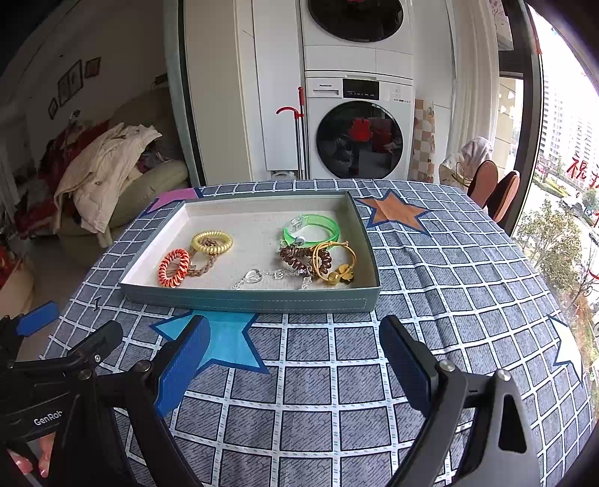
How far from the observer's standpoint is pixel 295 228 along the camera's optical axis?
324 millimetres

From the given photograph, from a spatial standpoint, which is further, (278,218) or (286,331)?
(278,218)

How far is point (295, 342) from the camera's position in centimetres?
19.5

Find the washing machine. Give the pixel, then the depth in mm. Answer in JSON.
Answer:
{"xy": [359, 127], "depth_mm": 1068}

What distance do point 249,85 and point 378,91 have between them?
675mm

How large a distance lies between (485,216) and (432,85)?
1.201 meters

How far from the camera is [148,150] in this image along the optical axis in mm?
956

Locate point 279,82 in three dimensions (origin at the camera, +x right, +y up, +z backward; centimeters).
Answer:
(-7.3, 94.3, -99.1)

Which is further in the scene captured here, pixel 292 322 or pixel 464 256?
pixel 464 256

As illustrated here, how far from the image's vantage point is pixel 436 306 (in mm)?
207

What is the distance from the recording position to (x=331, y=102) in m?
1.006

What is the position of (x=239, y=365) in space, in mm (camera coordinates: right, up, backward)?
(-46, -95, -180)

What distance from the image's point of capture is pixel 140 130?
93.9cm

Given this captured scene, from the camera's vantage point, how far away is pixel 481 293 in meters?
0.210

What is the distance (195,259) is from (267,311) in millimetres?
138

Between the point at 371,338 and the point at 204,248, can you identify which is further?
the point at 204,248

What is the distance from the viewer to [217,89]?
0.792m

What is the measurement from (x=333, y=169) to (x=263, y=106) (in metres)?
0.546
